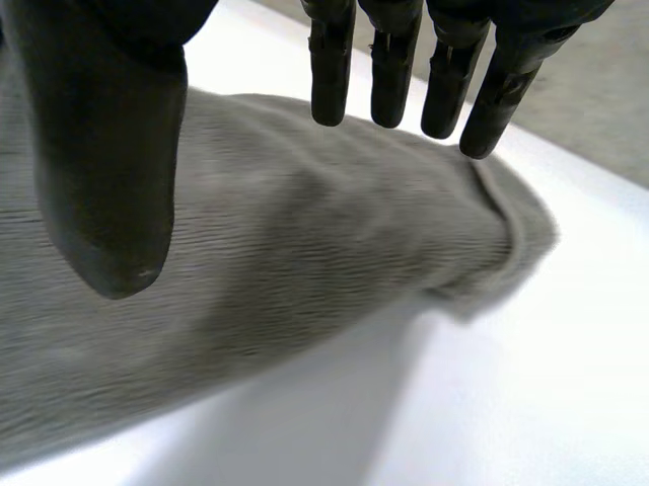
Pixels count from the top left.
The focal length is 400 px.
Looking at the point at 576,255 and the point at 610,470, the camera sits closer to the point at 610,470.
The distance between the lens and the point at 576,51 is 23.2 inches.
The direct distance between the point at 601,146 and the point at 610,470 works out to 20.3 inches.
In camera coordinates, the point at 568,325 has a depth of 14.2 inches.
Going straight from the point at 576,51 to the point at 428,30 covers 9.1 inches.
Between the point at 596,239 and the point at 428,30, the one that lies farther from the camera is the point at 428,30.
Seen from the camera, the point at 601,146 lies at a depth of 24.4 inches.
